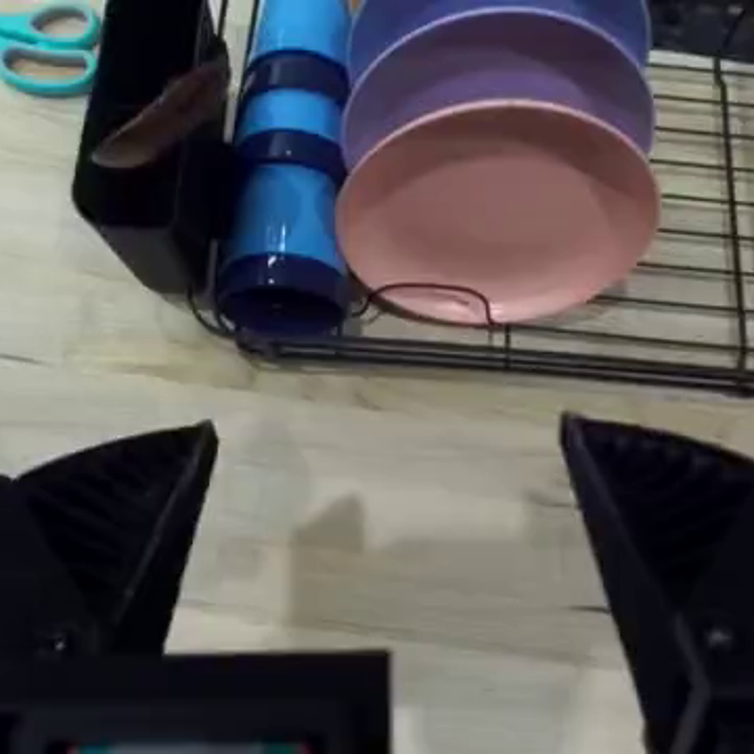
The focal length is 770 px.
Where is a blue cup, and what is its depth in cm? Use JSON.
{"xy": [281, 285], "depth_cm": 41.7}
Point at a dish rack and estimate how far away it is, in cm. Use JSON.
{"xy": [752, 313], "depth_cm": 53.9}
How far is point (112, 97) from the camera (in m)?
0.419
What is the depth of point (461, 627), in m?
0.463
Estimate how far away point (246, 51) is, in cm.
57.4
